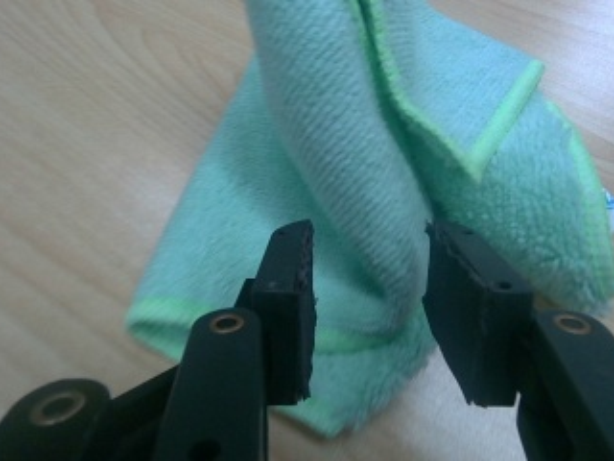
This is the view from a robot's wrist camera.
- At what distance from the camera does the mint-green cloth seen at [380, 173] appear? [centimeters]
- 9.2 centimeters.
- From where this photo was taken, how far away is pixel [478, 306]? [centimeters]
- Somewhere near 7.2 centimeters.
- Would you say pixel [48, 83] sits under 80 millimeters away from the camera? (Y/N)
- N.
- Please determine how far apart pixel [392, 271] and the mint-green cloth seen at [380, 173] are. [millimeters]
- My estimate is 23 millimeters.
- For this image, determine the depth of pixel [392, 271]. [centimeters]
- 9.6 centimeters or so.
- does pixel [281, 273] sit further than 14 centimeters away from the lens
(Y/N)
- N.
